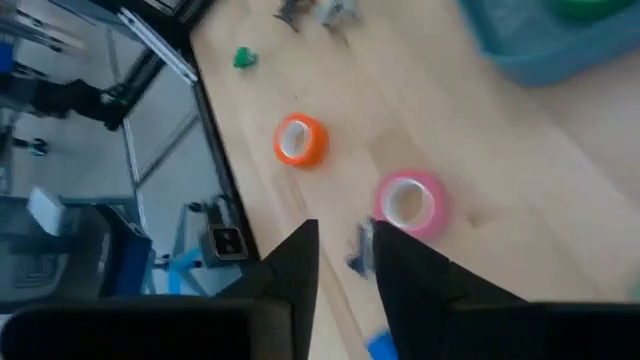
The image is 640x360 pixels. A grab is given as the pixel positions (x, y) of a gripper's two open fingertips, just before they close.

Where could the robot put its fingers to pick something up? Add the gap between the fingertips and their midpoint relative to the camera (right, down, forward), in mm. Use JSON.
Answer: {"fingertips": [[291, 174], [316, 111]], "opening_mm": 81, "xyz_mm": [-17, -43, 388]}

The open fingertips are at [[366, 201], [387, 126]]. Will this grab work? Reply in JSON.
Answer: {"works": false, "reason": "misses"}

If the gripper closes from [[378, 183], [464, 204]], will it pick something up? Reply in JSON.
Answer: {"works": true}

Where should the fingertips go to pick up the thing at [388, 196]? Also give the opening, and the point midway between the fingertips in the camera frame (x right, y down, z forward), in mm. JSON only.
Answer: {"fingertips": [[404, 235], [429, 163]], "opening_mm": 70, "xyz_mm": [90, 18, 297]}

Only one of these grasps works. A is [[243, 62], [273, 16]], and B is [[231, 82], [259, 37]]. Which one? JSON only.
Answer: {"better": "B", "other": "finger_hits_object"}

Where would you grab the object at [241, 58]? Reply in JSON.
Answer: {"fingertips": [[236, 72], [256, 49]]}

